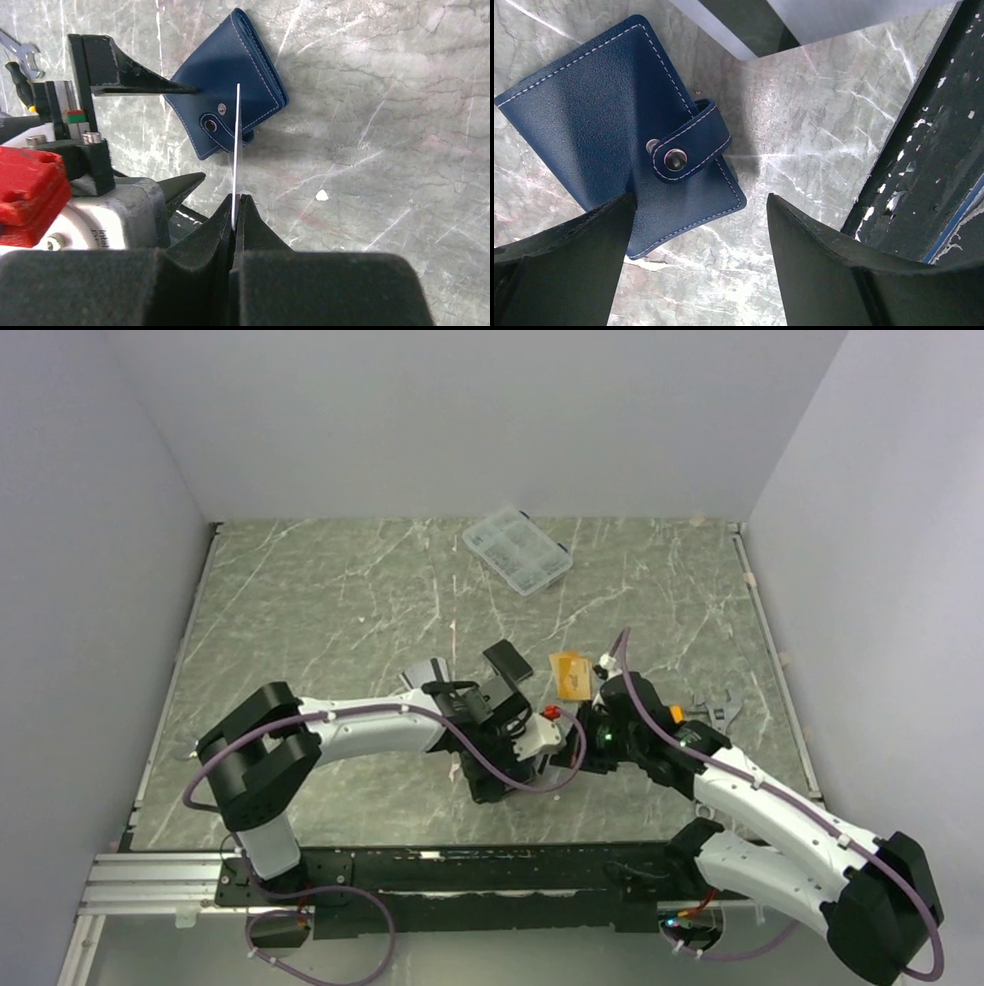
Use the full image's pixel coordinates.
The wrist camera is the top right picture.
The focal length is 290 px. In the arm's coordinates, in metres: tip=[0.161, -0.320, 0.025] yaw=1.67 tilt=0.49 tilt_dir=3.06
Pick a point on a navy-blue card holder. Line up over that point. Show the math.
Navy-blue card holder: pixel (607, 122)
Going straight down, the gripper lands at: (698, 196)
Offset right in the image ≈ -0.040 m
Offset up in the image ≈ 0.041 m
Image right, in the arm's axes = (cos(yaw), sin(yaw)) = (cos(1.67), sin(1.67)) = (-0.099, 0.995)
Image up, in the arm's axes = (-sin(yaw), cos(yaw)) = (-0.995, -0.099)
Move = offset right · image right + offset up · image up = -0.040 · (-0.099, 0.995) + 0.041 · (-0.995, -0.099) = (-0.037, -0.044) m
Goal = tip + move = (0.161, -0.320) + (-0.037, -0.044) = (0.124, -0.364) m
Length of the move = √((-0.037)² + (-0.044)²) = 0.057 m
Lined up before the move (within 0.02 m)? 0.057 ≥ 0.02, so no
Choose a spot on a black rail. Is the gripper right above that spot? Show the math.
Black rail: pixel (927, 135)
Going straight down, the gripper lands at: (698, 196)
Offset right in the image ≈ 0.129 m
Offset up in the image ≈ 0.026 m
Image right, in the arm's axes = (cos(yaw), sin(yaw)) = (cos(1.67), sin(1.67)) = (-0.099, 0.995)
Image up, in the arm's axes = (-sin(yaw), cos(yaw)) = (-0.995, -0.099)
Move = offset right · image right + offset up · image up = 0.129 · (-0.099, 0.995) + 0.026 · (-0.995, -0.099) = (-0.039, 0.126) m
Goal = tip + move = (0.161, -0.320) + (-0.039, 0.126) = (0.122, -0.194) m
Length of the move = √((-0.039)² + 0.126²) = 0.132 m
Lined up (within 0.02 m)? 0.132 ≥ 0.02, so no
